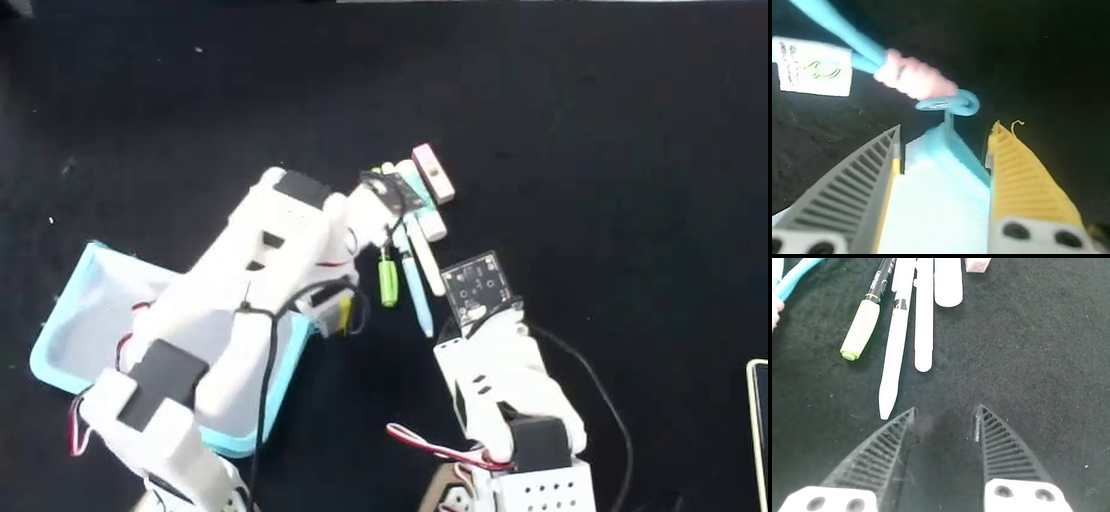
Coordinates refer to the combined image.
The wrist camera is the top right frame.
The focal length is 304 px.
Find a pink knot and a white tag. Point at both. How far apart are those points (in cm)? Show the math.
Pink knot: pixel (911, 80), depth ≈ 14.7 cm
White tag: pixel (810, 67), depth ≈ 14.1 cm
Difference across the image ≈ 4.7 cm
Depth difference = 14.7 − 14.1 = 0.6 cm
Straight-line distance = √(difference across the image² + depth difference²) = √(4.7² + 0.6²) = 4.7 cm
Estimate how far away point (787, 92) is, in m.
0.151
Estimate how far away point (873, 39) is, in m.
0.142
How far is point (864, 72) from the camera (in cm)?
14.8
